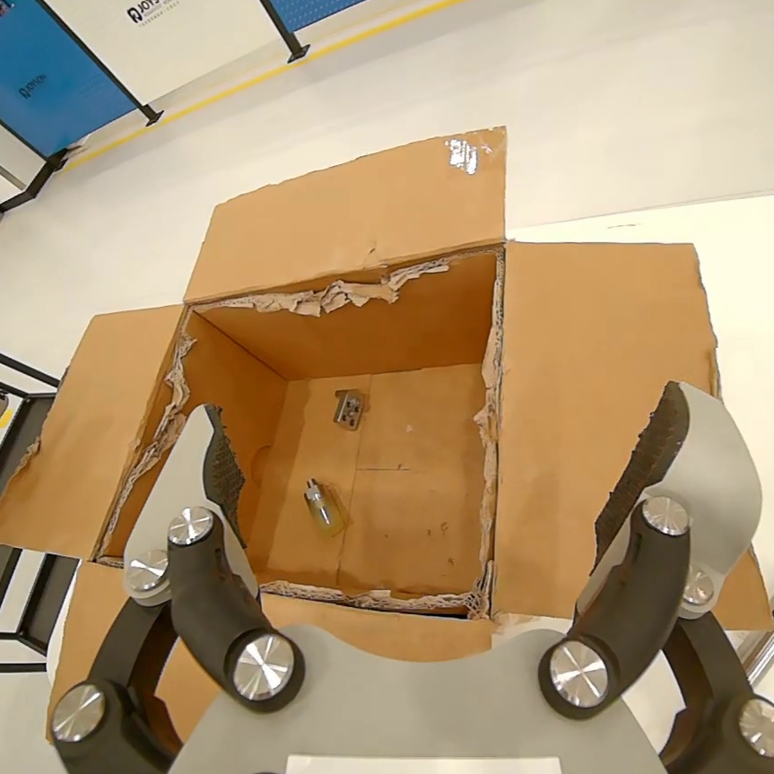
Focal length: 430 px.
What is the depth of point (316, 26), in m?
2.516
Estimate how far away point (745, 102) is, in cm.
126.6
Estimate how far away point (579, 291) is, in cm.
27.3
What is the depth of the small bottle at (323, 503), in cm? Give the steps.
Actual size ≈ 5.9 cm
Edge pixels: (311, 479), (338, 534)
Apparent size = √((338 − 311)² + (534 − 479)²) = 61 px
Distance = focal length × actual size / apparent size = 430 × 5.9 / 61 = 41.6 cm
